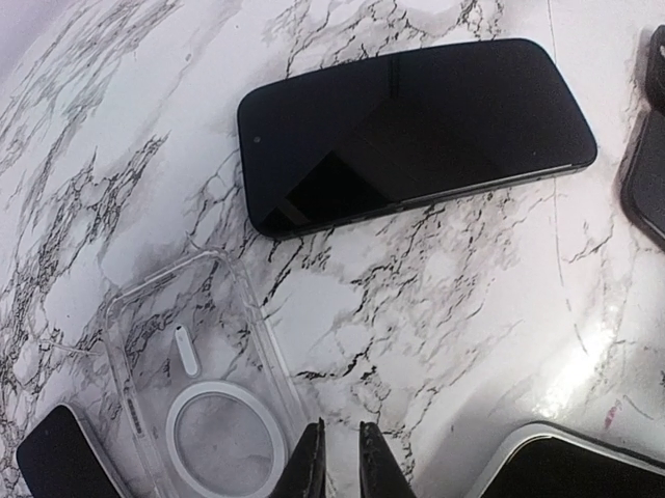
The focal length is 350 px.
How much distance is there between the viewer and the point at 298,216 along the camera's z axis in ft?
0.417

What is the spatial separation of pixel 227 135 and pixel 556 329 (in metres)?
0.162

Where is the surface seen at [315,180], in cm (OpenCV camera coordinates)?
(-0.9, -2.9, 12.9)

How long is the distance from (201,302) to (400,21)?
0.166 m

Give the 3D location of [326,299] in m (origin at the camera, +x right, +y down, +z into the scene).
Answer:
(-0.005, 0.016, 0.128)

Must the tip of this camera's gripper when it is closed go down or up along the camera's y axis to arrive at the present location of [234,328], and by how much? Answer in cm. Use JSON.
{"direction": "up", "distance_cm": 2.5}

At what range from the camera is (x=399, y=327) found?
0.122 m

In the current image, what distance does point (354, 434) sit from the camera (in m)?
0.116

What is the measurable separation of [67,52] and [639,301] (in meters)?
0.430

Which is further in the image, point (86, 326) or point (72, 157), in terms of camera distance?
point (72, 157)

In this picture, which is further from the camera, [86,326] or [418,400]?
[86,326]

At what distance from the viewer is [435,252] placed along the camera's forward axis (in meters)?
0.125

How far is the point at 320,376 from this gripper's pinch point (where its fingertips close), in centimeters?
3.2

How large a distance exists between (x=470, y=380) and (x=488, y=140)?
9.0 centimetres

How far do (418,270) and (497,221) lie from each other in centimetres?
3.6

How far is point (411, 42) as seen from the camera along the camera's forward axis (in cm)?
14.6

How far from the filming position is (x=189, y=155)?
15.3 cm

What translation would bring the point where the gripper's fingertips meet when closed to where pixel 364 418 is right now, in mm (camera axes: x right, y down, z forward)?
(8, 5, 24)

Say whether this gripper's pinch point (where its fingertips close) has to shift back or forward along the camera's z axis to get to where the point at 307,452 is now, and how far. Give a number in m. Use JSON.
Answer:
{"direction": "back", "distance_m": 0.018}

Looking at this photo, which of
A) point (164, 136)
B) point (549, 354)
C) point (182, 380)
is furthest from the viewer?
point (164, 136)

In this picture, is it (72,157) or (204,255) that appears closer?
(204,255)

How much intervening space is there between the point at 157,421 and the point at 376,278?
11.4 cm

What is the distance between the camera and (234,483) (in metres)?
0.118

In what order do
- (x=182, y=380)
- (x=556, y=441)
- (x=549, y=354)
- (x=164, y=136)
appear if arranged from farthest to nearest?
(x=164, y=136)
(x=182, y=380)
(x=549, y=354)
(x=556, y=441)

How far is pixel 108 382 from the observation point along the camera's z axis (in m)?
0.137

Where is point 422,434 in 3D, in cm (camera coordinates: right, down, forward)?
(3.0, 6.4, 11.2)

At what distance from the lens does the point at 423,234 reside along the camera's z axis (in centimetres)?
12.7
